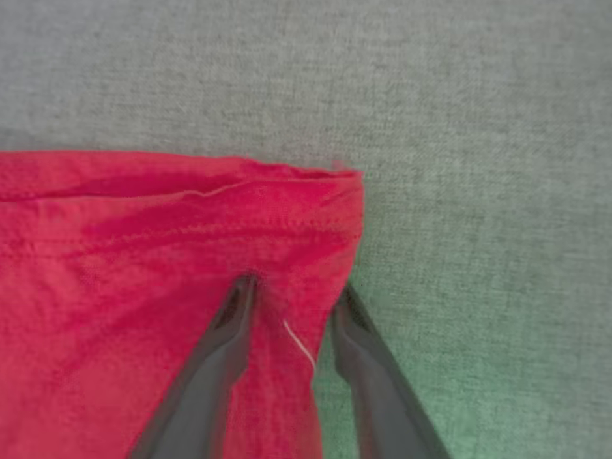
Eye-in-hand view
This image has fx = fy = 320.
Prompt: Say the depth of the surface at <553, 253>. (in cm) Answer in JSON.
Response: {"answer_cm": 10.8}

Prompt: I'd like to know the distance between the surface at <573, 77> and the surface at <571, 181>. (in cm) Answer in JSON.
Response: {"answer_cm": 3.6}

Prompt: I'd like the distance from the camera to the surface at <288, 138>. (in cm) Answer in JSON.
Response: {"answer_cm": 11.6}

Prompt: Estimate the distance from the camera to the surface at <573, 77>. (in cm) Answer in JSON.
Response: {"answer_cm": 11.2}

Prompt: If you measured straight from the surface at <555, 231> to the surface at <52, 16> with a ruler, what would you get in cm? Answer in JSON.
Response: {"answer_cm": 20.8}

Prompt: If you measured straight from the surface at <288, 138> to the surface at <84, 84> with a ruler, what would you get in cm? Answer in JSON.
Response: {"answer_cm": 8.5}

